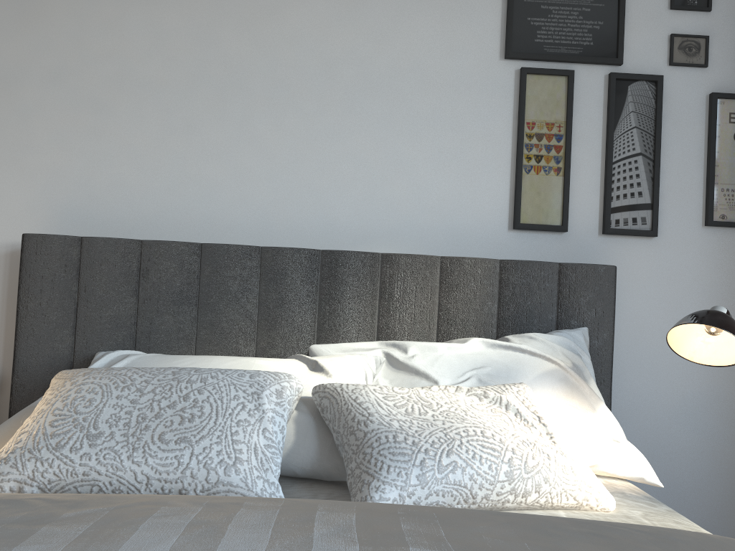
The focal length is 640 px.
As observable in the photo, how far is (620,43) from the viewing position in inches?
77.6

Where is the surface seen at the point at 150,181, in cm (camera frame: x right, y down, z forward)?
(-67, -33, 195)

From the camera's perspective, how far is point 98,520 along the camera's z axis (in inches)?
29.9

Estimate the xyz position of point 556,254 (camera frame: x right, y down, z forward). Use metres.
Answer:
(0.58, -0.10, 1.96)

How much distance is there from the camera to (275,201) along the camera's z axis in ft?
6.41

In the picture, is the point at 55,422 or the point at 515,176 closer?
the point at 55,422

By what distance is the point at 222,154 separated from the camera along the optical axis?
77.1 inches

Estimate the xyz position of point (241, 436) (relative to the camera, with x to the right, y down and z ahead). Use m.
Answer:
(-0.22, 0.26, 1.11)

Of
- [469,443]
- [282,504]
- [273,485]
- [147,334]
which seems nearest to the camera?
[282,504]

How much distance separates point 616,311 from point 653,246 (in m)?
0.23

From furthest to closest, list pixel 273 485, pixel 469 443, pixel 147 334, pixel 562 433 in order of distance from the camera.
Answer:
pixel 147 334, pixel 562 433, pixel 469 443, pixel 273 485

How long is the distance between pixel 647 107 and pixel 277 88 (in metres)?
1.15

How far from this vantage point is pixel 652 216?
196 cm

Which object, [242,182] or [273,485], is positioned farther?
[242,182]

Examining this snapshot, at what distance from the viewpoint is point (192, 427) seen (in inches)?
43.4

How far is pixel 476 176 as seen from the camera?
1.97 metres

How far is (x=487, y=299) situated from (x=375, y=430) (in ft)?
2.47

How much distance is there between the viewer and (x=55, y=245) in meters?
1.77

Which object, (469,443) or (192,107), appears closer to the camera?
(469,443)

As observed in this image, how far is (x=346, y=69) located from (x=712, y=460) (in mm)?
1647

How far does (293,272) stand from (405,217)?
0.41 metres

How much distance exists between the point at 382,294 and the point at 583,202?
2.33 feet

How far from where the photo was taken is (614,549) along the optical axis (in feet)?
2.68
